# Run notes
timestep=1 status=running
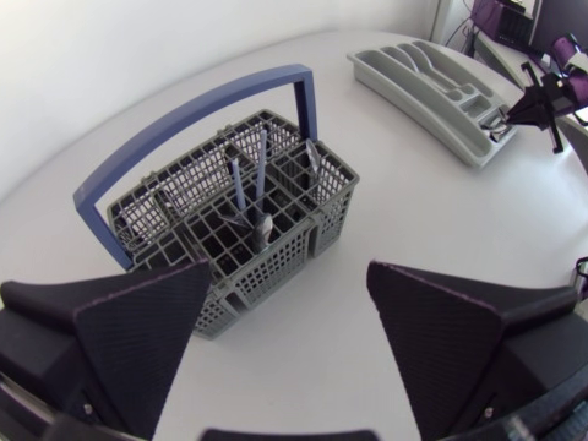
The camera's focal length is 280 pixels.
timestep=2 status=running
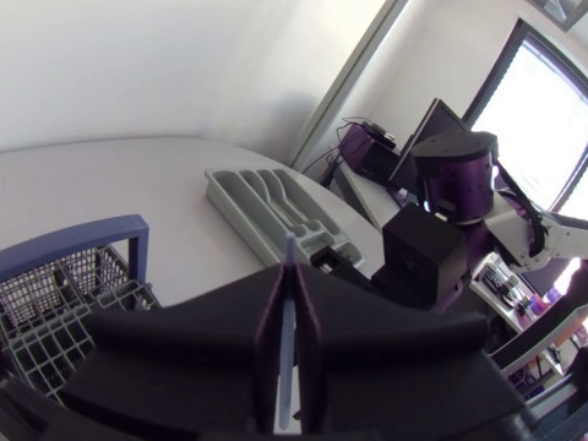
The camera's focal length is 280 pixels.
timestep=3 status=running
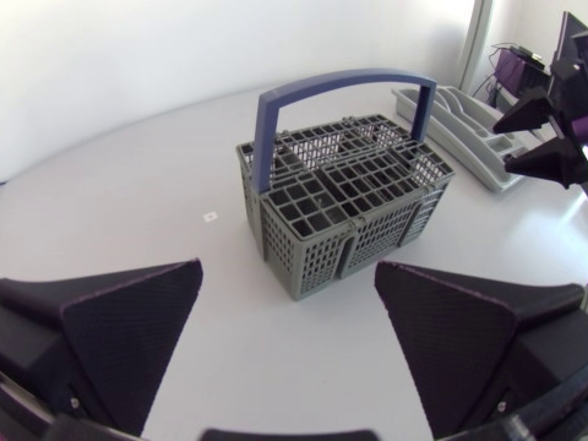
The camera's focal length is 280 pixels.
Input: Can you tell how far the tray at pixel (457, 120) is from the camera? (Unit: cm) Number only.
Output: 53.6
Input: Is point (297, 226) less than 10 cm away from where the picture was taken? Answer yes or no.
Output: no
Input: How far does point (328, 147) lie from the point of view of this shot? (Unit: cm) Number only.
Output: 31.3
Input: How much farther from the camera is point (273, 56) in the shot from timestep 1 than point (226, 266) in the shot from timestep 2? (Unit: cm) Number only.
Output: 12.0
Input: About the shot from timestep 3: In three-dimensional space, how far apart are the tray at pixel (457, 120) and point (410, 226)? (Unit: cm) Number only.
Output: 40.2
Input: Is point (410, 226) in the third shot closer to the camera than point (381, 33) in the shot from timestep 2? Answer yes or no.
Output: yes
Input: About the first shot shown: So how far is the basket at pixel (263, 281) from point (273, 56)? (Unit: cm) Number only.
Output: 57.9
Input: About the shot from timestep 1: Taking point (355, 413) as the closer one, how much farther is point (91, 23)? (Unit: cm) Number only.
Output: 8.7
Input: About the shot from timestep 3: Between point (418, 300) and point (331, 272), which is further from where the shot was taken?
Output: point (331, 272)
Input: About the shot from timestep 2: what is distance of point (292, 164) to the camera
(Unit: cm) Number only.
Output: 103.1
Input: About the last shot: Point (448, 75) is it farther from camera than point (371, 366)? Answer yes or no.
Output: yes
